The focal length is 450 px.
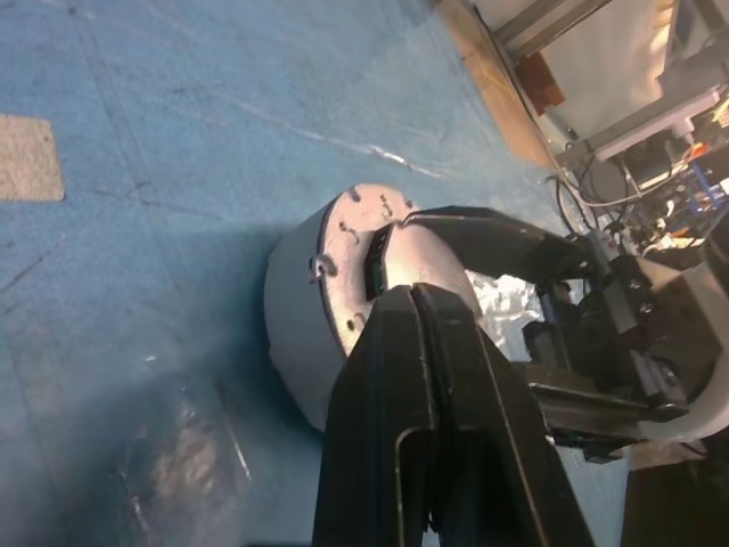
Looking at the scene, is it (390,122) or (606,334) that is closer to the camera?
(606,334)

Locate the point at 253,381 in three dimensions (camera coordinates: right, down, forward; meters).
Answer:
(-0.033, 0.032, 0.131)

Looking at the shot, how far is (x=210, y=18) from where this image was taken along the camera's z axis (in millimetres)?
193

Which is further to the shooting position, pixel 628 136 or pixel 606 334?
pixel 628 136

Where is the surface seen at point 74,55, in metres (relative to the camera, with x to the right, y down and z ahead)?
(-0.087, -0.065, 0.132)

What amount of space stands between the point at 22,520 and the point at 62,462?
0.036 feet

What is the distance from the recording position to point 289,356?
130 mm

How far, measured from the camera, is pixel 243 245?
0.152 metres

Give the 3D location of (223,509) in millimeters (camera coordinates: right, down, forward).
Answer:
(-35, 58, 110)

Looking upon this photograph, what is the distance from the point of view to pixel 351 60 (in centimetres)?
30.1

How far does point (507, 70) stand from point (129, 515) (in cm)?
105.8

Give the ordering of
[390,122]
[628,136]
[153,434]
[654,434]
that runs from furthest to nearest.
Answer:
[628,136] → [390,122] → [654,434] → [153,434]

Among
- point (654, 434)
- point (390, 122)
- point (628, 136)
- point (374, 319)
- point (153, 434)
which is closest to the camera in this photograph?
point (374, 319)

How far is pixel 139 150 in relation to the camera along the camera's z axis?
0.135 m

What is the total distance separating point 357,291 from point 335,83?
0.180 metres

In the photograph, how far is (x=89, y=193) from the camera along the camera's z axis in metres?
0.117

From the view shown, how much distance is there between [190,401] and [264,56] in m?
0.170

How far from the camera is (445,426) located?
0.062 meters

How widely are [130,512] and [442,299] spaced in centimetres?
7.9

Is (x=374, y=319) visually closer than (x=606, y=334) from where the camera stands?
Yes

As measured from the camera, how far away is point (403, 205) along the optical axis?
164 mm

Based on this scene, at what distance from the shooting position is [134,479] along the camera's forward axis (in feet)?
0.317

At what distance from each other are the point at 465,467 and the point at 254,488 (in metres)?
0.078
